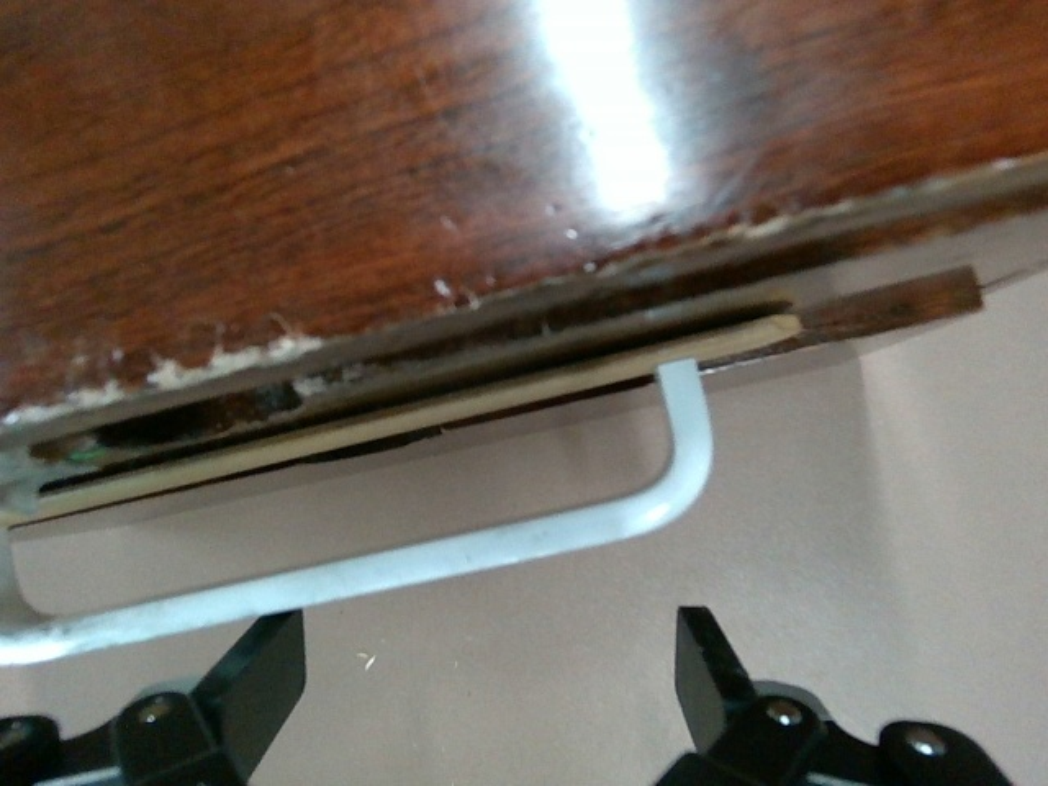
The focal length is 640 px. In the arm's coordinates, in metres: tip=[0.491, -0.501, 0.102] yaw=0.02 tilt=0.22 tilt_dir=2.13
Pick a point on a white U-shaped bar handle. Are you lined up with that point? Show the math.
White U-shaped bar handle: at (492, 549)
Going straight down, the gripper lands at: (535, 568)
Gap right in the picture ≈ 0.009 m (as if seen from straight overhead; perspective puts the point's pixel left of the landing spot)
Gap up in the picture ≈ 0.029 m
Picture right, in the arm's axes = (cos(yaw), sin(yaw)) = (cos(0.02), sin(0.02)) = (1.000, 0.020)
Picture up, in the arm's axes = (-sin(yaw), cos(yaw)) = (-0.020, 1.000)
Move = gap right · picture right + gap up · picture up = 0.009 · (1.000, 0.020) + 0.029 · (-0.020, 1.000) = (0.008, 0.029) m
Target = tip + move = (0.491, -0.501) + (0.008, 0.029) = (0.499, -0.472) m
Distance to move = √(0.008² + 0.029²) = 0.030 m
Lined up (within 0.02 m)? 0.030 ≥ 0.02, so no
